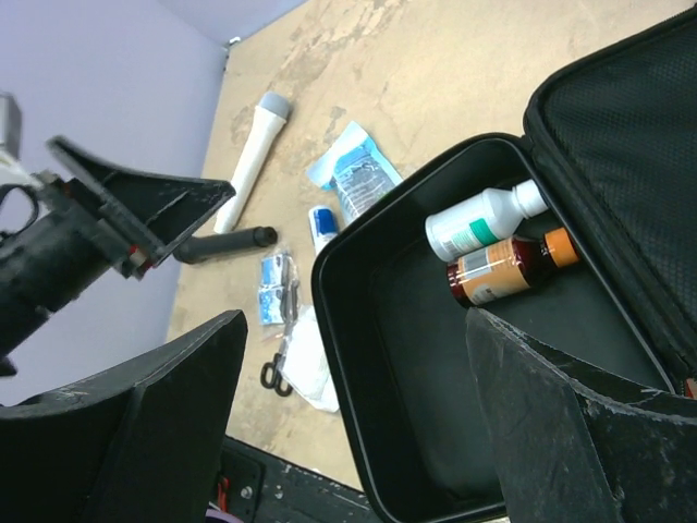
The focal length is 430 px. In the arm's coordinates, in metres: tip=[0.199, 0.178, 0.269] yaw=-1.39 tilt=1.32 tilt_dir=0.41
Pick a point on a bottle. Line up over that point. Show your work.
Bottle: at (512, 266)
Spot straight below the gripper: (570, 379)
Gap right in the image ≈ -0.016 m
Gap up in the image ≈ 0.082 m
Image right, in the arm's axes = (cos(yaw), sin(yaw)) = (cos(-1.39), sin(-1.39)) = (0.180, -0.984)
Image up, in the arm's axes = (-sin(yaw), cos(yaw)) = (0.984, 0.180)
Move = gap right × image right + gap up × image up = -0.016 × (0.180, -0.984) + 0.082 × (0.984, 0.180) = (0.078, 0.031) m
Goal = tip + move = (0.199, 0.178) + (0.078, 0.031) = (0.277, 0.209) m
Length of the move = √(0.078² + 0.031²) = 0.084 m
Already lined up (within 0.02 m)? 0.084 ≥ 0.02, so no
